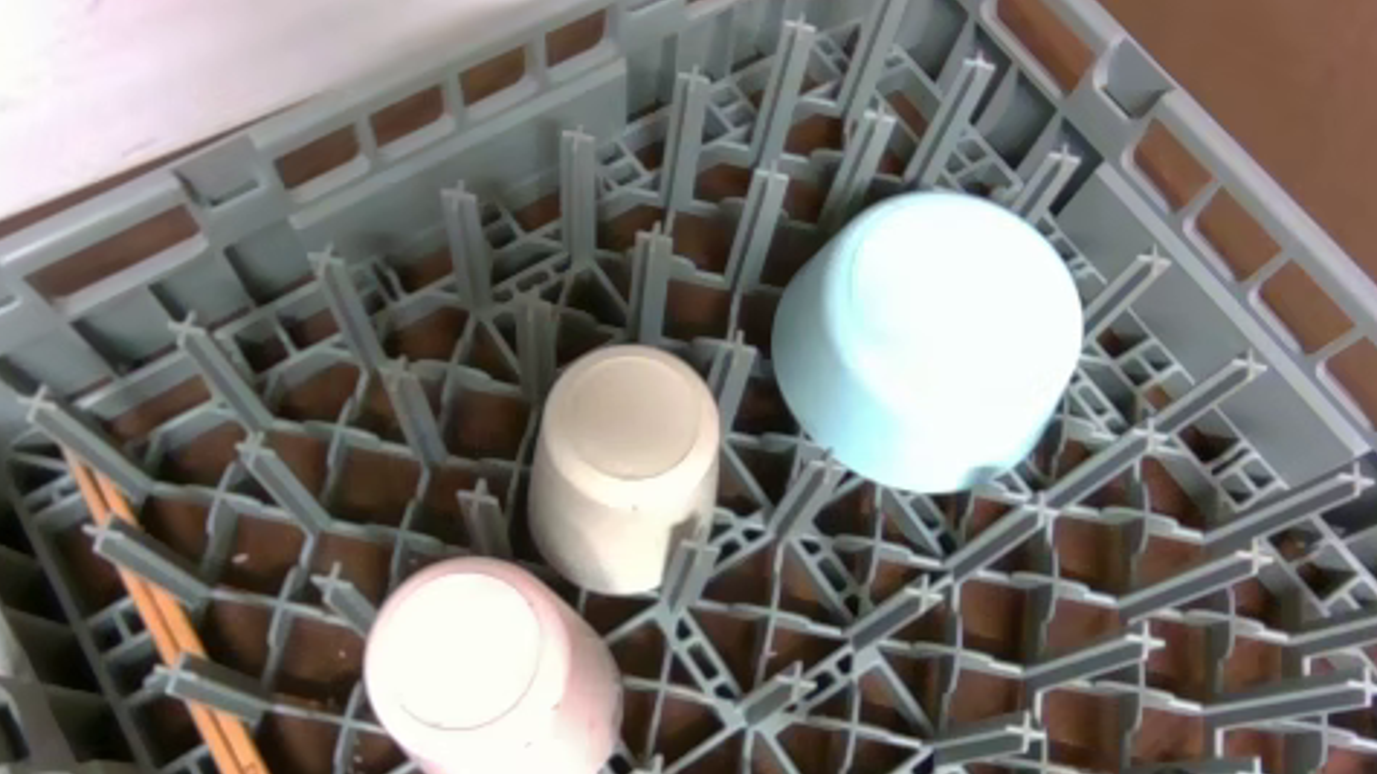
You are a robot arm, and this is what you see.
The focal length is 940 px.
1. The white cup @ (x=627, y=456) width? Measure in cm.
About 5.9cm, judging by the image.
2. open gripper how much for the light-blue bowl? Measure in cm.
Probably around 10.3cm.
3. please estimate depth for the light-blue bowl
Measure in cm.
About 33.6cm.
